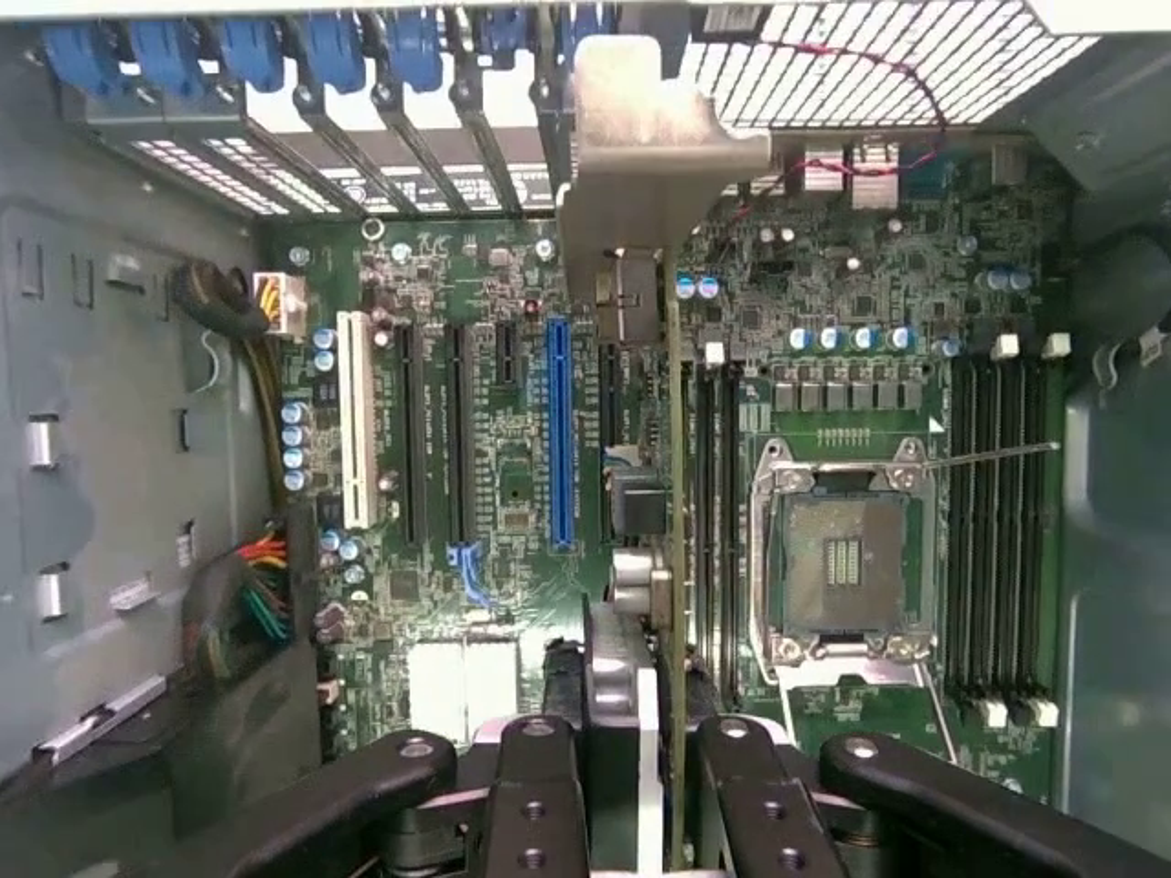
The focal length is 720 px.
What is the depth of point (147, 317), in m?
0.222
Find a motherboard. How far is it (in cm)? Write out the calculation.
Location: (875, 348)
Opposite edges: (286, 453), (1057, 477)
Apparent size = √((1057 - 286)² + (477 - 453)²) = 771 px
Actual size ≈ 31.6 cm
Depth = focal length · actual size / apparent size = 720 · 31.6 / 771 = 29.5 cm
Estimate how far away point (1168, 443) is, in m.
0.242
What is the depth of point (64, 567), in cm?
18.6
